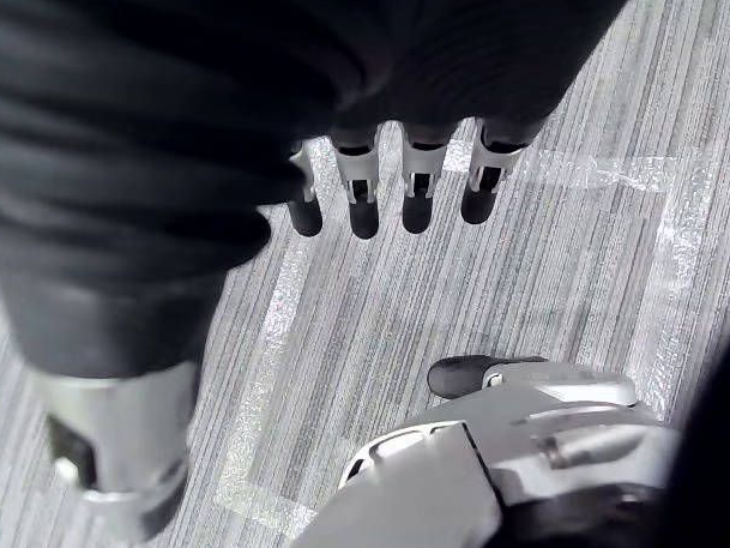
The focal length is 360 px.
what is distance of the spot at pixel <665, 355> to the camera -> Approx. 52 cm.
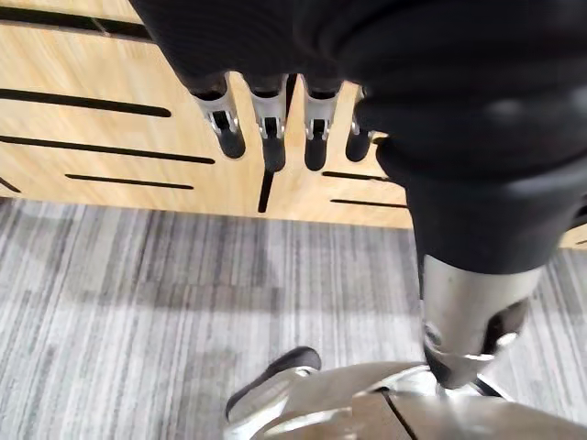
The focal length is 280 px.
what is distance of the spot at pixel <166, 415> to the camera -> Approx. 53 cm.
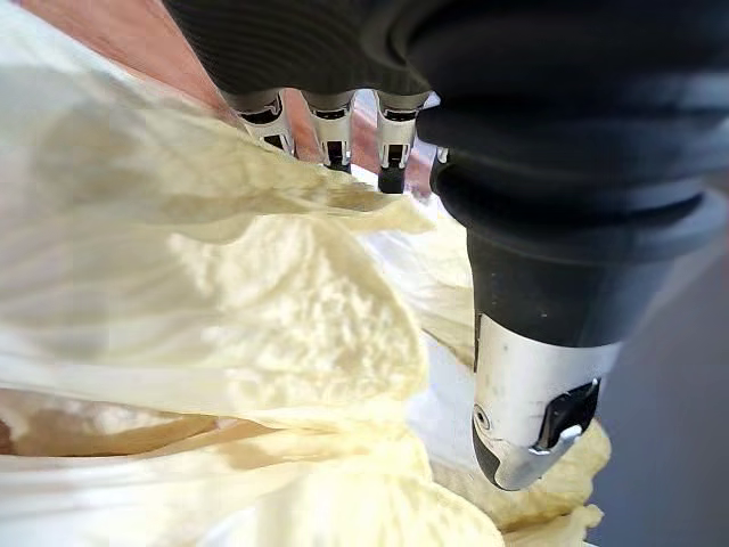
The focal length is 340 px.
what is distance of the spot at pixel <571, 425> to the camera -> Approx. 9 cm.
